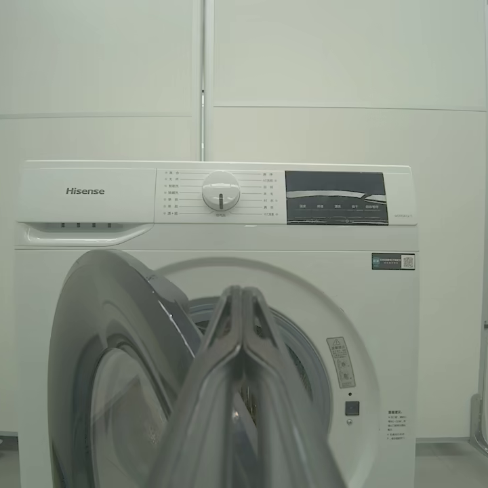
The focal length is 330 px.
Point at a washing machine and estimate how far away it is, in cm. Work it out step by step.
Location: (297, 231)
Endpoints: (16, 324), (417, 324)
Size in pixels = 417 - 16 = 401 px
Actual size ≈ 56.2 cm
Distance = focal length × actual size / size in pixels = 330 × 56.2 / 401 = 46.2 cm
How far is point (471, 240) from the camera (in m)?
1.048
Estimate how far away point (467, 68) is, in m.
1.009
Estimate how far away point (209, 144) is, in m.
1.011
